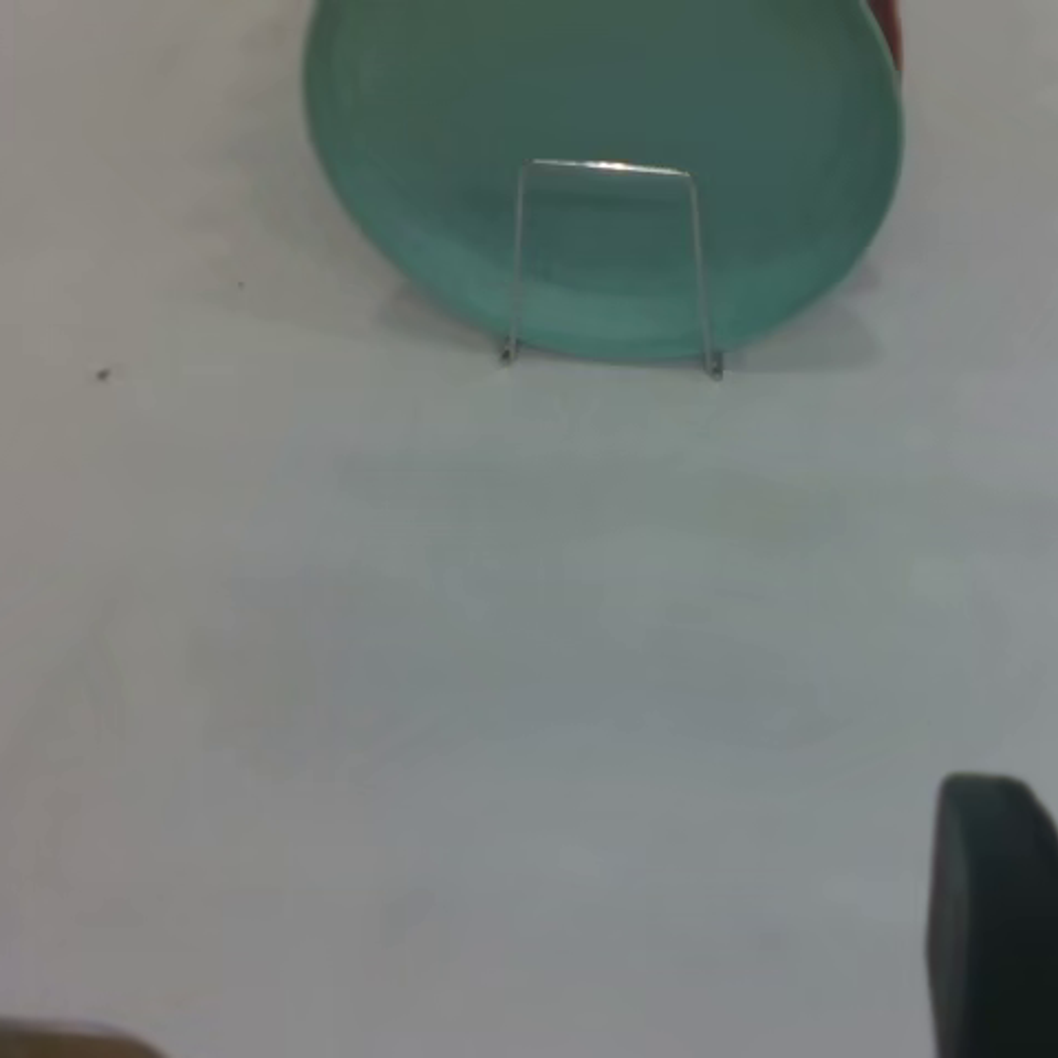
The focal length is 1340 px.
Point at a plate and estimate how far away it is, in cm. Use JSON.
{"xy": [602, 109], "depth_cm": 50.3}
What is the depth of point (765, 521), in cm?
50.2
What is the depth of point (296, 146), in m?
0.601
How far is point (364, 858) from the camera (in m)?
0.434
